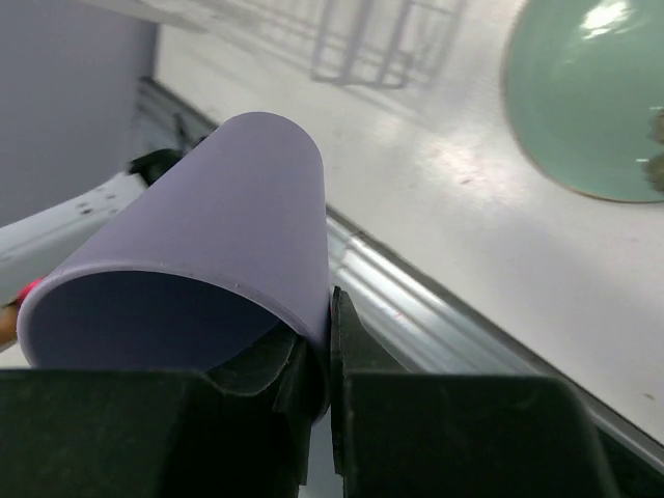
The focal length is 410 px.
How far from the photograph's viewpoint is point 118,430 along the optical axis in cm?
3.1

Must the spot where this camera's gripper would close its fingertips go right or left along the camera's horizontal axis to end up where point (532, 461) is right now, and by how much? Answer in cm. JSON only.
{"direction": "right", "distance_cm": 1.9}

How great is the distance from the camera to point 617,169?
31.0cm

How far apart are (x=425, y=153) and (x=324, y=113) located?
0.14 metres

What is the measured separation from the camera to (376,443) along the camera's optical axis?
30mm

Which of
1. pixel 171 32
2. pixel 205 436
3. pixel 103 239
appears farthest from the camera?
pixel 171 32

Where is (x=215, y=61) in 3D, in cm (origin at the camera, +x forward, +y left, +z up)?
(56.5, 17.4, 25.8)

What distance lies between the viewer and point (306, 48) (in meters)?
0.47

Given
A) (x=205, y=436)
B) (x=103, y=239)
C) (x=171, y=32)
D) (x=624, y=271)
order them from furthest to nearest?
(x=171, y=32) > (x=624, y=271) > (x=103, y=239) > (x=205, y=436)

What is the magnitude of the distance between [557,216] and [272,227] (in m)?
0.32

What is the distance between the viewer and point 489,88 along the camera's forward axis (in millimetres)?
362

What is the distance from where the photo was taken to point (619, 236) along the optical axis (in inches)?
12.97

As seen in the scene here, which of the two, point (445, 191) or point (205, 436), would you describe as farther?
point (445, 191)

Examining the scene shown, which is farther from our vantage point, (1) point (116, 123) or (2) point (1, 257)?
(1) point (116, 123)

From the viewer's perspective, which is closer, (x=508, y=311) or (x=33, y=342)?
(x=33, y=342)

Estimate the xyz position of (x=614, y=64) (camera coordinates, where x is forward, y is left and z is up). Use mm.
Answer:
(300, -204, 135)

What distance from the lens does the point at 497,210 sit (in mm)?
384

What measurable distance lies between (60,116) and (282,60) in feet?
1.32

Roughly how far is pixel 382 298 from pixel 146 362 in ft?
1.20

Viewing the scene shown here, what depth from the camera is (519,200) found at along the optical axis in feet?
1.21

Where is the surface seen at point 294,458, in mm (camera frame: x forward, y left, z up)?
(72, 8, -37)

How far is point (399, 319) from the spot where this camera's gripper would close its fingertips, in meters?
0.34

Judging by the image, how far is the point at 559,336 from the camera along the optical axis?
1.236ft

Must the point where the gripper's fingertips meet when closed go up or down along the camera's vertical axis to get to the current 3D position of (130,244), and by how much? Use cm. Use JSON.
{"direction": "up", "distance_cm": 1.9}

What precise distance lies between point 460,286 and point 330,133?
228 mm

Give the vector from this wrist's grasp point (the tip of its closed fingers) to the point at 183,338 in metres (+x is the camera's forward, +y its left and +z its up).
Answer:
(0.002, 0.053, -0.016)
